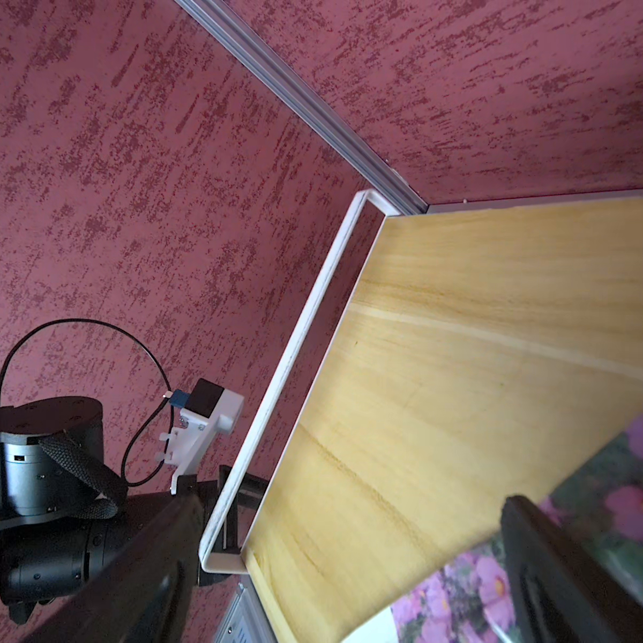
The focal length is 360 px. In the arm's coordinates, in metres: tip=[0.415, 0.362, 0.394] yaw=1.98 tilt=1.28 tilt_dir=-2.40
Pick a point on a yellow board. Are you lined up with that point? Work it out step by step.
Yellow board: pixel (523, 324)
Spot straight below the gripper: (443, 541)
Offset right in the image ≈ 0.045 m
Offset up in the image ≈ 0.057 m
Image right, in the arm's axes = (cos(yaw), sin(yaw)) = (cos(1.98), sin(1.98)) = (-0.398, 0.917)
Image up, in the arm's axes = (-sin(yaw), cos(yaw)) = (-0.917, -0.398)
Move = offset right * image right + offset up * image up = 0.045 * (-0.398, 0.917) + 0.057 * (-0.917, -0.398) = (-0.070, 0.019) m
New position = tip + move = (0.415, 0.362) + (-0.070, 0.019) = (0.345, 0.381) m
Distance to move = sqrt((-0.070)^2 + 0.019^2) = 0.073 m
Lined up (within 0.02 m)? 0.073 >= 0.02, so no
